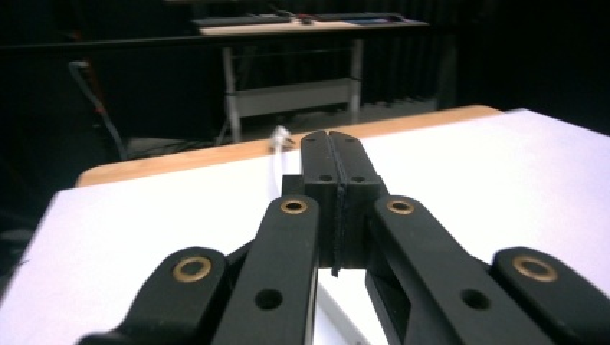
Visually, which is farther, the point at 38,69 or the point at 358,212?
the point at 38,69

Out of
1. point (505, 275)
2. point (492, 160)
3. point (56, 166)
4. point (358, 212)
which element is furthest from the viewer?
point (56, 166)

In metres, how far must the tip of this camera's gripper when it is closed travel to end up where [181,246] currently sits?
0.24

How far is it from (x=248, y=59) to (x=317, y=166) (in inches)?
81.76

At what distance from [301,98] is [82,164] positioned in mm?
1173

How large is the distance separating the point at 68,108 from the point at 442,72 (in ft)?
5.34

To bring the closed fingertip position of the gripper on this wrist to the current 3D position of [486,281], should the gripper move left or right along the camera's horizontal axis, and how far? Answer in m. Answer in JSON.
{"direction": "right", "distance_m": 0.022}

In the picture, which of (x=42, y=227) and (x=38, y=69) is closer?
(x=42, y=227)

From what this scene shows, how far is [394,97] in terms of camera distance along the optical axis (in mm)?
2507

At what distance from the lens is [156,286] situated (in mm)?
55

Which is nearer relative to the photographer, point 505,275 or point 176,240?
point 505,275

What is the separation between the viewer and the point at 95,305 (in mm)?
243

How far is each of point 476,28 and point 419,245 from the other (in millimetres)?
1506

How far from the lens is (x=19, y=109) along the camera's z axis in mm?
1103

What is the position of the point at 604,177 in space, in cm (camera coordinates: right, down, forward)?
(39.5, 0.6, 40.9)

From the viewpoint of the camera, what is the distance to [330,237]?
91 millimetres

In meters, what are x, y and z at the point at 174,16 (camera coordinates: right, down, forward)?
(-0.672, -0.808, 1.601)

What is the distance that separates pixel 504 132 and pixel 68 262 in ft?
2.10

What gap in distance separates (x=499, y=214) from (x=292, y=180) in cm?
33.0

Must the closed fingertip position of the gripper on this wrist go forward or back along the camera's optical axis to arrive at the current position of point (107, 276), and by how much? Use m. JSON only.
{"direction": "forward", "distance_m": 0.158}

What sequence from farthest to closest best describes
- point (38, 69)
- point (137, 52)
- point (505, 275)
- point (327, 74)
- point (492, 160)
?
point (327, 74) → point (38, 69) → point (137, 52) → point (492, 160) → point (505, 275)

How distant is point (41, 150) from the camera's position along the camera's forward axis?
1188mm

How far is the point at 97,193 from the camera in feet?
1.26

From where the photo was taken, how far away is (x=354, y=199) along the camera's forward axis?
86mm

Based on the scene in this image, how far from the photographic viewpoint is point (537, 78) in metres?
1.06

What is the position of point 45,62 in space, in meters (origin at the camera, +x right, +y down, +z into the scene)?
(-0.933, -0.397, 1.113)

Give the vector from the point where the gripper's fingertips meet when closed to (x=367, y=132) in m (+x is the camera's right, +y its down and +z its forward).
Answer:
(0.105, -0.075, 0.464)
